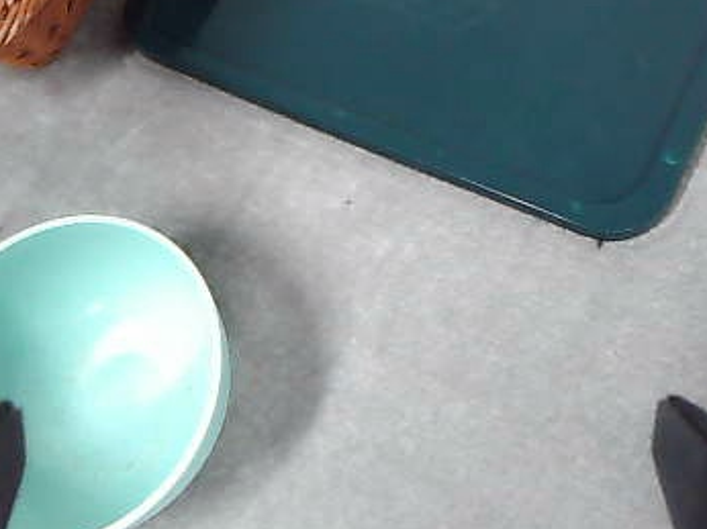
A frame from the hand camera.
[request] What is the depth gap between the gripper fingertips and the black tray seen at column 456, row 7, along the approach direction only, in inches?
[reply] 12.3 in
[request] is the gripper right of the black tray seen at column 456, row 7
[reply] No
